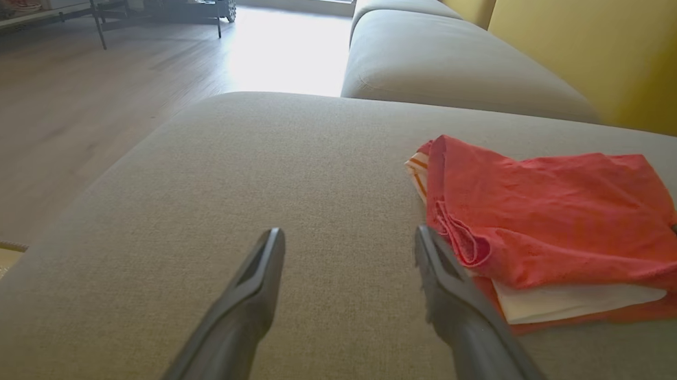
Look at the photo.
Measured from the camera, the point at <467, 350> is 3 in away.
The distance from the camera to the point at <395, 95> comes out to 28 in.
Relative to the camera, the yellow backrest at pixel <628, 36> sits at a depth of 27 in.
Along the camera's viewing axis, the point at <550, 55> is 38 in out.
